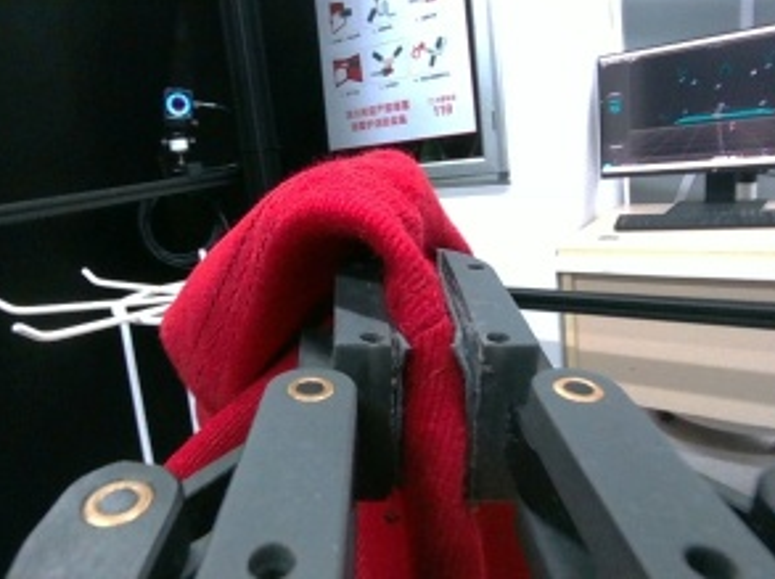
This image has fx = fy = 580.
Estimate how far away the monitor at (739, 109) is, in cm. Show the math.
Physical size ≈ 37.3 cm
Endpoints: (726, 35), (752, 175)
Size in pixels = √((752 − 726)² + (175 − 35)²) = 142 px
Depth = focal length × physical size ÷ size in pixels = 580 × 37.3 ÷ 142 = 152.4 cm
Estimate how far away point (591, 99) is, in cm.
167.9
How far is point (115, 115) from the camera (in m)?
1.388
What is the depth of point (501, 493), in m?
0.083
